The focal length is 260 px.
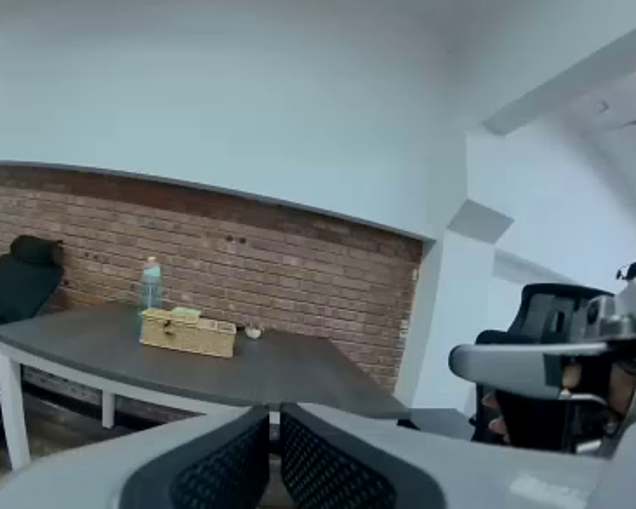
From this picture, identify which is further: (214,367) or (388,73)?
(388,73)

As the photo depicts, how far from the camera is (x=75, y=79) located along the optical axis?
103.0 cm

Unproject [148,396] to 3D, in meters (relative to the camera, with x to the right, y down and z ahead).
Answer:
(-0.398, 0.339, 0.491)

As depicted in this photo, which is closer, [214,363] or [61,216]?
[214,363]

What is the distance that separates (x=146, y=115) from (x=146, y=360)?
1.264 meters

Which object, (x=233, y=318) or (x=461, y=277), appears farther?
(x=461, y=277)

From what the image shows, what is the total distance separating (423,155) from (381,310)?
3.192 feet

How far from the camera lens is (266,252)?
1.399 meters

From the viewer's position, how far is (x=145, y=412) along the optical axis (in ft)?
4.030

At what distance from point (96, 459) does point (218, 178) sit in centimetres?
133.4

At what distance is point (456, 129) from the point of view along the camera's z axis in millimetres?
1499

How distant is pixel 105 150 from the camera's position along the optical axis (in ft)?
3.537

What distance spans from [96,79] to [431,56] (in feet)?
7.237

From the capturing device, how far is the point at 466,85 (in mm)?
1590

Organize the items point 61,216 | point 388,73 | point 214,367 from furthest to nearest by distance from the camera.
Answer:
point 388,73 > point 61,216 > point 214,367

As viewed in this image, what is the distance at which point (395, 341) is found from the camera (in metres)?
1.569

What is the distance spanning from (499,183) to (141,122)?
2036 millimetres

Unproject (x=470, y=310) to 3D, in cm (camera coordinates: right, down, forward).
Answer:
(93.4, 32.3, 149.6)

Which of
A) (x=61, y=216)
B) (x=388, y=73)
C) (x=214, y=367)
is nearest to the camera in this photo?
(x=214, y=367)

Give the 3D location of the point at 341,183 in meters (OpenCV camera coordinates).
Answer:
(0.128, -0.380, 1.391)

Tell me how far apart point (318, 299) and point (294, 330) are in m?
0.223

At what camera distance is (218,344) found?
2.571ft

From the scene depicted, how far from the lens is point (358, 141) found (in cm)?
143.3
